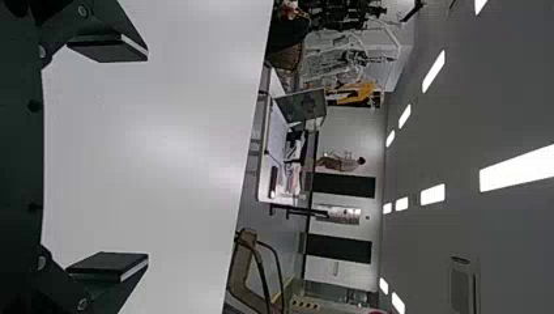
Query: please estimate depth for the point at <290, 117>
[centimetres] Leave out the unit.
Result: 149.1
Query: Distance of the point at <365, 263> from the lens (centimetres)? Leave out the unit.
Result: 995.4
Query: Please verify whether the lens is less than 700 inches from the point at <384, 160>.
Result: Yes
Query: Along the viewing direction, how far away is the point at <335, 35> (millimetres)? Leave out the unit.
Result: 4922
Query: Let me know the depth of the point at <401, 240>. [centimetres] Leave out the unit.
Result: 710.2
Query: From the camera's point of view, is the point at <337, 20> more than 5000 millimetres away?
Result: No
